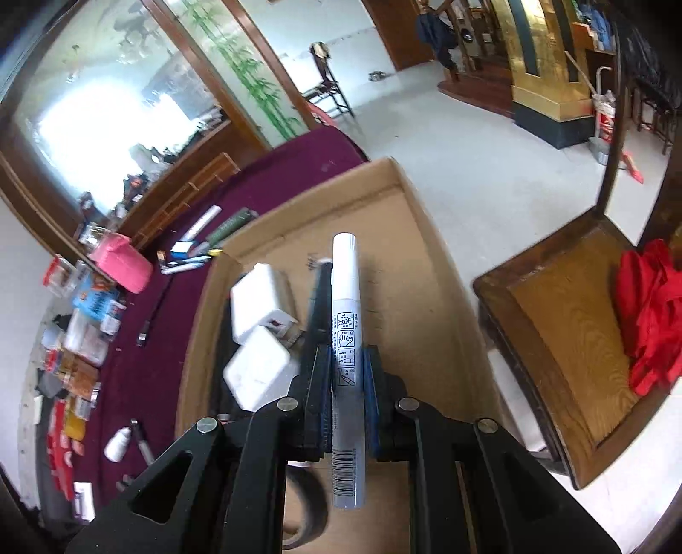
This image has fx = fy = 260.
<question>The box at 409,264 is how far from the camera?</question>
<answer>~17.8 centimeters</answer>
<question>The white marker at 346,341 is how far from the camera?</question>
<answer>~11.9 centimeters</answer>
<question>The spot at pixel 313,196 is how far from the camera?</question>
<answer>~22.8 centimeters</answer>
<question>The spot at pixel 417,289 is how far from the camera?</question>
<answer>~16.5 centimeters</answer>
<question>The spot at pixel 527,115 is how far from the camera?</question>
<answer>~117.3 centimeters</answer>
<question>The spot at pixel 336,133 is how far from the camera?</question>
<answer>~42.7 centimeters</answer>
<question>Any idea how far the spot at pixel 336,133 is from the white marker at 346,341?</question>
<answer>~43.9 centimeters</answer>
